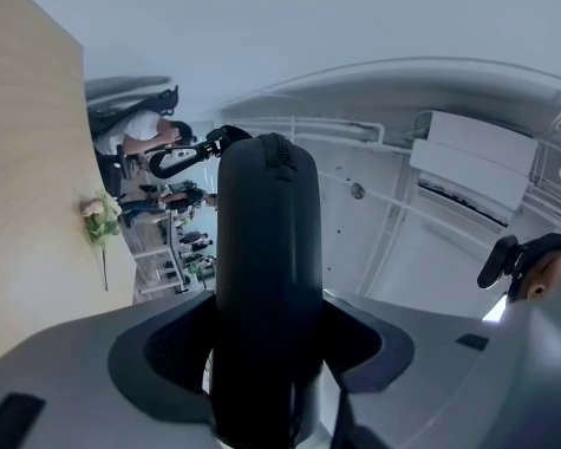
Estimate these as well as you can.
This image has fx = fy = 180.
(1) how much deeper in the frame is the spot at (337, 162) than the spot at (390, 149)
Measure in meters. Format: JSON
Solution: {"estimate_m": 1.46}
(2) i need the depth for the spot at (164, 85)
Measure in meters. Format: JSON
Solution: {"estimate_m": 1.07}
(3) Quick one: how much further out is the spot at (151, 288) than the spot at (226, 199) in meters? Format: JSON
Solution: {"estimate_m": 2.21}
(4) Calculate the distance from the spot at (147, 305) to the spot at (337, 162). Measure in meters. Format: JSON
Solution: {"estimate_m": 3.24}
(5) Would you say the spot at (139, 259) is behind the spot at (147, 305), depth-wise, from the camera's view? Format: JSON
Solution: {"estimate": true}
